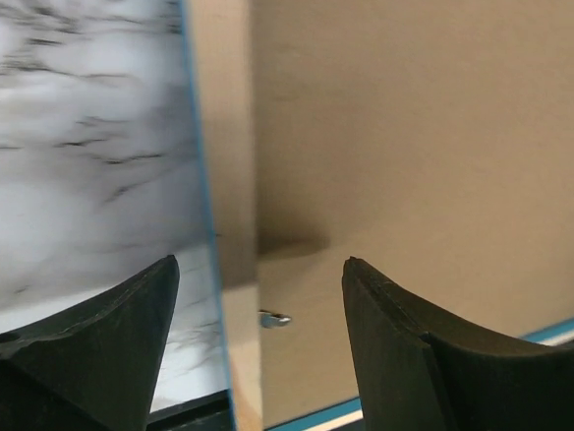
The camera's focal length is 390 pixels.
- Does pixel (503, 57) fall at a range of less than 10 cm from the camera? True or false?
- false
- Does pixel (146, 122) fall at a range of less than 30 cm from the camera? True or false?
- true
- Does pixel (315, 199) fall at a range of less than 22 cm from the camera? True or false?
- true
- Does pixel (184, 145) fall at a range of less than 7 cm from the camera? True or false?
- false
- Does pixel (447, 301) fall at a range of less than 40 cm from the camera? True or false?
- true
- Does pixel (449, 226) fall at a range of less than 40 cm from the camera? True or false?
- true
